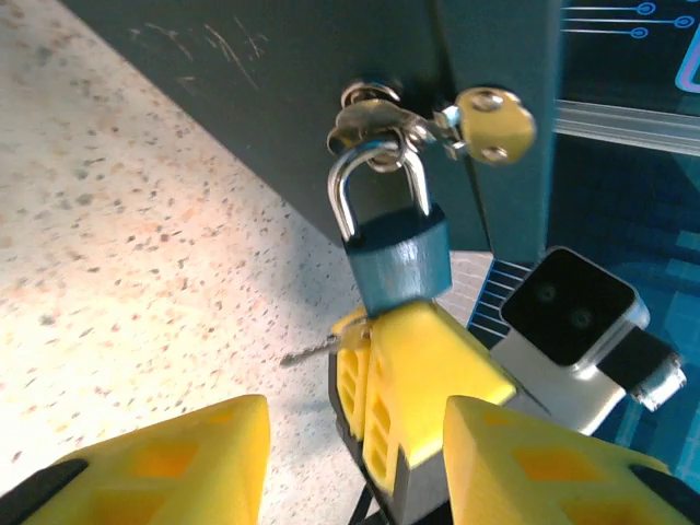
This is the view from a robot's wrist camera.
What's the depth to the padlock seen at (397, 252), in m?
Maybe 0.096 m.
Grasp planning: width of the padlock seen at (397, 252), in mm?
Close to 23 mm.
